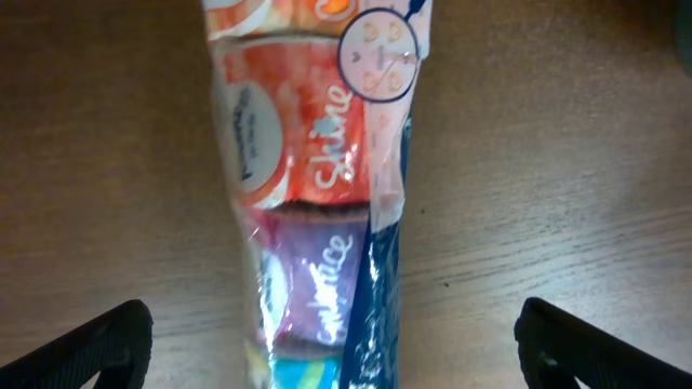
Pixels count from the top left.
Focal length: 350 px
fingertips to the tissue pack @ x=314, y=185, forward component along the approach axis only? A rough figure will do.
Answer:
3 cm forward.
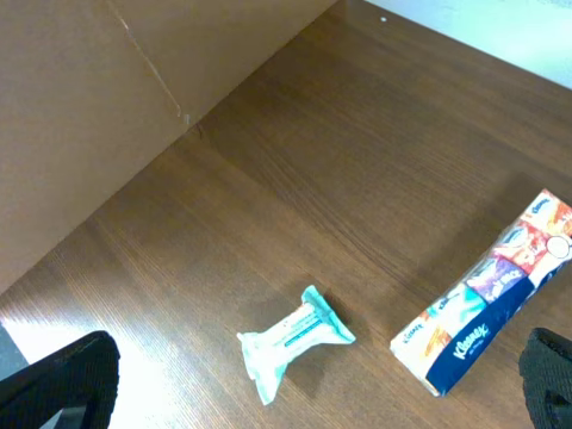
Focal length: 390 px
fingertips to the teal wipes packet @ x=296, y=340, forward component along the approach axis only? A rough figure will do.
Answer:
26 cm forward.
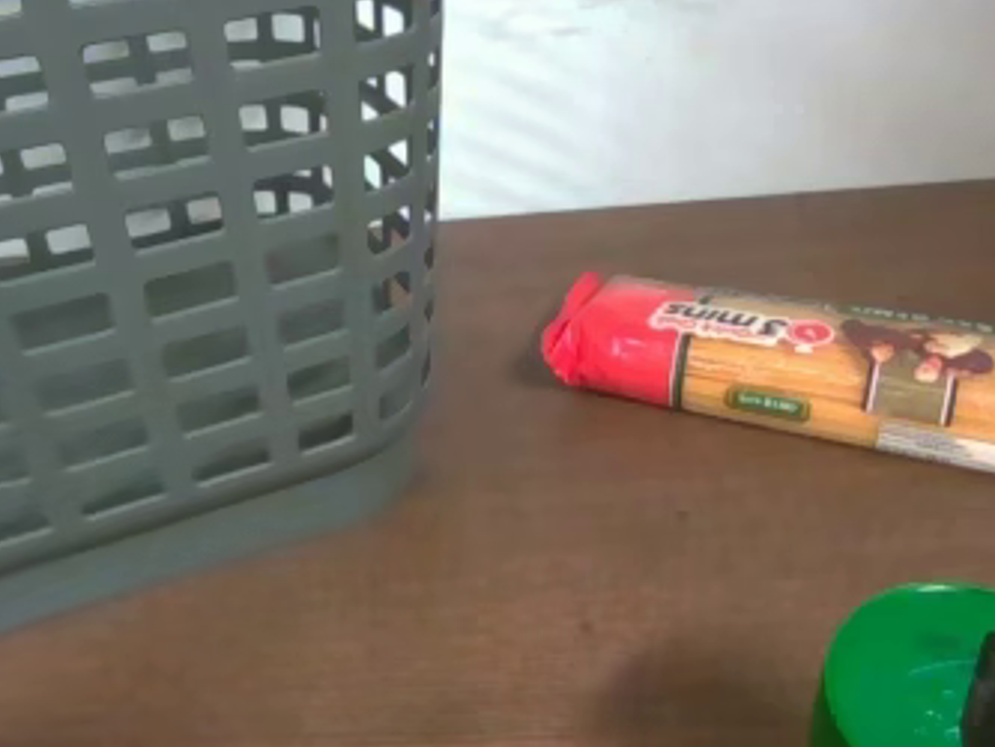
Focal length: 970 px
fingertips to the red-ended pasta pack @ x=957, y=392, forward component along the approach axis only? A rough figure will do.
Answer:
26 cm forward.
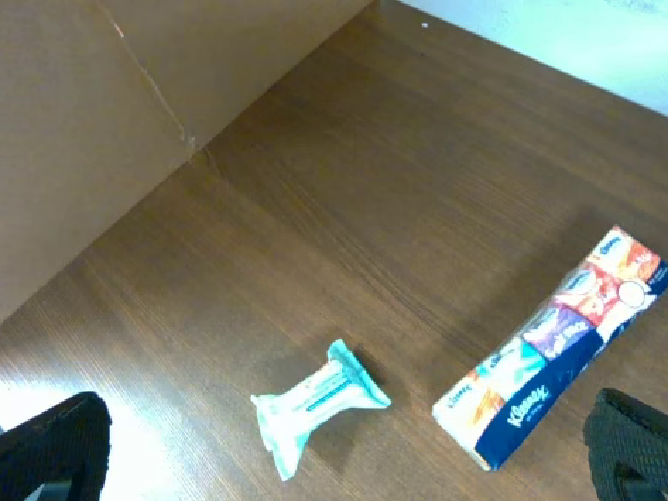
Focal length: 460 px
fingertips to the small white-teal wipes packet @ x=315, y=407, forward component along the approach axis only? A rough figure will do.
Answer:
25 cm forward.
